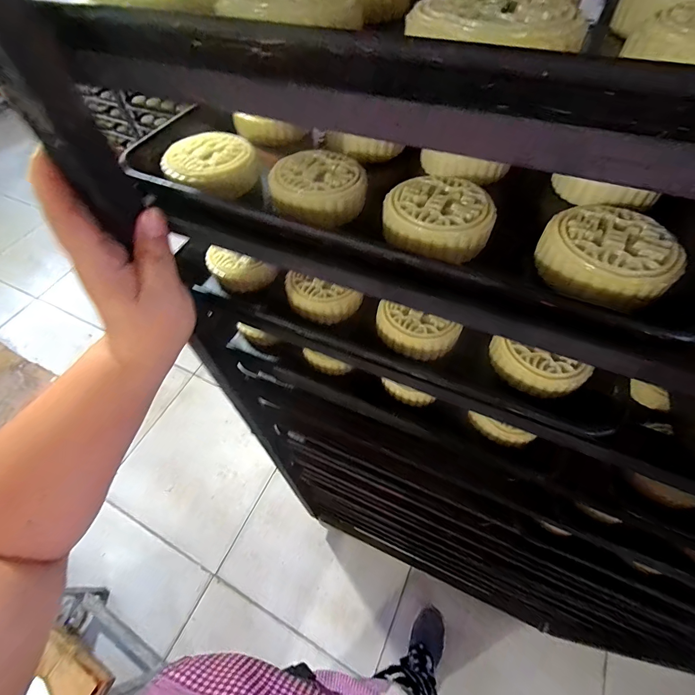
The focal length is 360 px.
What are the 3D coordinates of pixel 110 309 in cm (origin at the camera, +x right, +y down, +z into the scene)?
(-15.7, -2.5, 23.1)

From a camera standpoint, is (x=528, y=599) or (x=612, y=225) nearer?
(x=612, y=225)

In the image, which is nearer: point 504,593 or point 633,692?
point 504,593

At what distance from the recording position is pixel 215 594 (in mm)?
1245

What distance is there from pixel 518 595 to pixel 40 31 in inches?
49.03

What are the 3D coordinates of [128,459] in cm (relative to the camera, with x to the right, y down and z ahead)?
(-92.1, 46.2, 148.0)

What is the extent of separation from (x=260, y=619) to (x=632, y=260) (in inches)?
57.31

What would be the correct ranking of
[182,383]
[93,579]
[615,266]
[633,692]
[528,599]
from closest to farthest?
[615,266] < [528,599] < [633,692] < [93,579] < [182,383]

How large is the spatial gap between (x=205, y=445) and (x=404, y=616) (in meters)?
0.97

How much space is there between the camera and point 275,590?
4.093ft

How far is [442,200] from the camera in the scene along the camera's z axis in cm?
23.2

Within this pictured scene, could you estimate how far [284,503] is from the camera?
4.512 feet

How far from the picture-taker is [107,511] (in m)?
1.28

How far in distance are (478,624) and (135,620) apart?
1.12 m

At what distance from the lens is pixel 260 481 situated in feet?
4.69

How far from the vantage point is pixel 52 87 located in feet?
0.54

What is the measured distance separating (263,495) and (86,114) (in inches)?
55.63

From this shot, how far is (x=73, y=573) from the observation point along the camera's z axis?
120.7 centimetres

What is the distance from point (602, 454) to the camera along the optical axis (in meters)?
0.25

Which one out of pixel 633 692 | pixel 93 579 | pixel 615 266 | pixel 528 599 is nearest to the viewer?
pixel 615 266

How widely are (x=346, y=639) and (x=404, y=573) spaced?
0.866ft

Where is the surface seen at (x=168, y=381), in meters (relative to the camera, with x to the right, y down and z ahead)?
(-0.823, 0.152, 1.616)

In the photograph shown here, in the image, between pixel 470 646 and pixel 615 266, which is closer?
pixel 615 266
